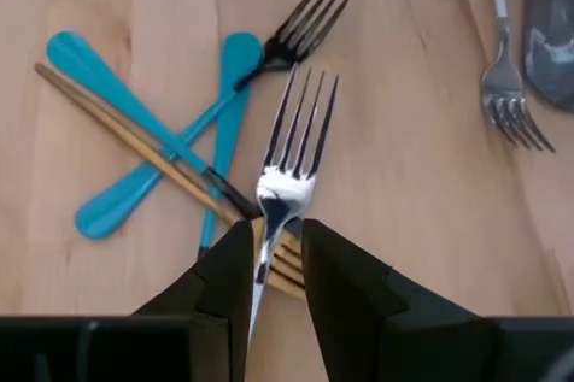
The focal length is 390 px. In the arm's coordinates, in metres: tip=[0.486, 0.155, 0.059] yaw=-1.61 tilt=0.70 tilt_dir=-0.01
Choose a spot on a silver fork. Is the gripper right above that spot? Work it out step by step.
Silver fork: at (286, 182)
Spot straight below the gripper: (272, 257)
Error right in the picture ≈ 0.007 m
Error up in the picture ≈ 0.034 m
Picture right, in the arm's axes = (cos(yaw), sin(yaw)) = (cos(-1.61), sin(-1.61)) = (-0.039, -0.999)
Picture up, in the arm's axes = (-sin(yaw), cos(yaw)) = (0.999, -0.039)
Move = error right × picture right + error up × picture up = 0.007 × (-0.039, -0.999) + 0.034 × (0.999, -0.039) = (0.034, -0.008) m
New position = tip + move = (0.486, 0.155) + (0.034, -0.008) = (0.520, 0.147) m
Distance to move = √(0.034² + (-0.008)²) = 0.035 m
Lined up (within 0.02 m)? 0.035 ≥ 0.02, so no
